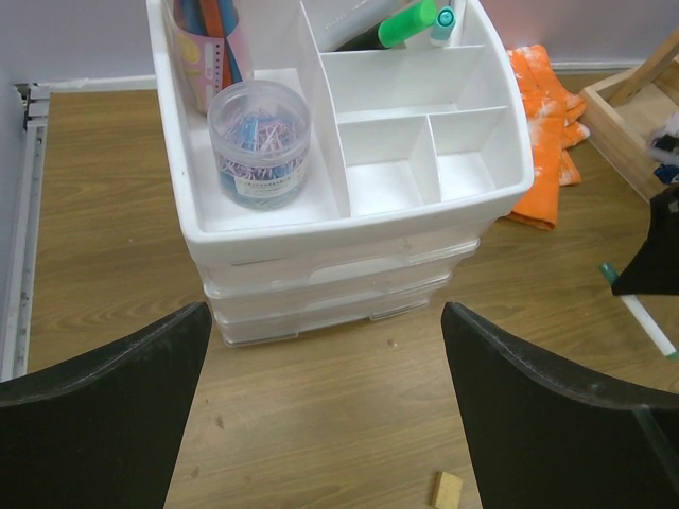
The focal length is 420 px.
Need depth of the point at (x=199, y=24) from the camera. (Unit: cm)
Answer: 23.3 cm
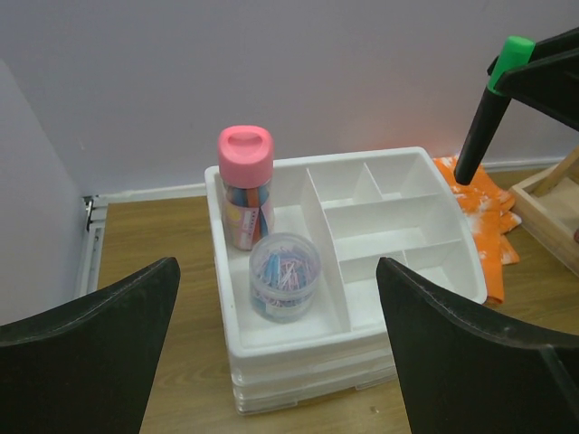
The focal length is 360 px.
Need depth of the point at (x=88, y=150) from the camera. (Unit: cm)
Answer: 57.3 cm
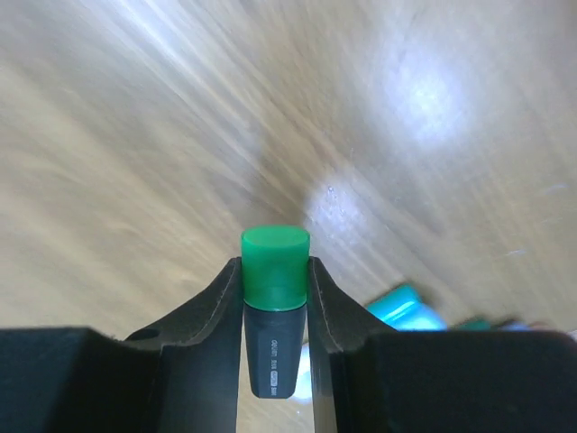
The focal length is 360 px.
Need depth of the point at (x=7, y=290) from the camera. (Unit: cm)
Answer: 23.6 cm
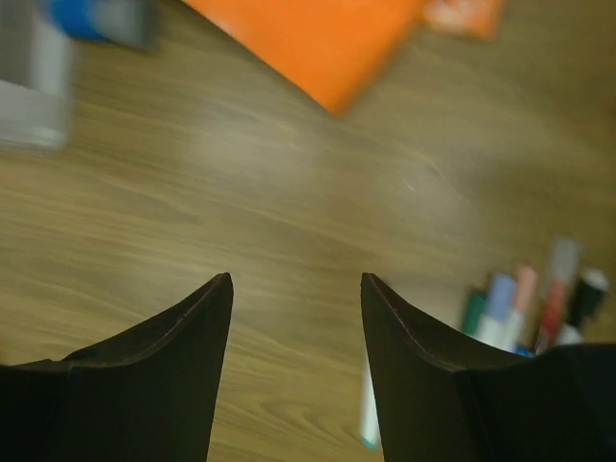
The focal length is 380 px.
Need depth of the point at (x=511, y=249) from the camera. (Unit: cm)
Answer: 25.8 cm
